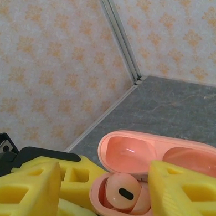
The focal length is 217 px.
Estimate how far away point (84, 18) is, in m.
0.755
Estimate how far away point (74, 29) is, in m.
0.740
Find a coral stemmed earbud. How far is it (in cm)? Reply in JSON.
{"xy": [122, 191], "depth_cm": 9.8}
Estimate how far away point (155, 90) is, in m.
0.786
